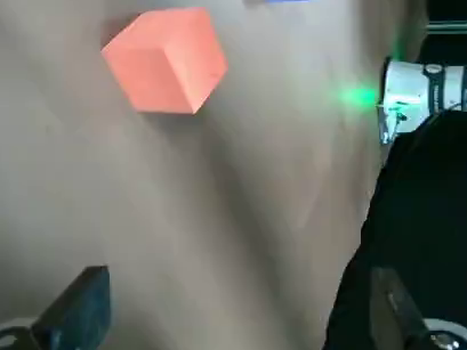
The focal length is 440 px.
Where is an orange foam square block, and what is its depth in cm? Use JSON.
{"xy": [167, 62], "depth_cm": 31.5}
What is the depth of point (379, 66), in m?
1.106
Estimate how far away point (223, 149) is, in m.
0.499
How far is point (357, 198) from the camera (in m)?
1.012
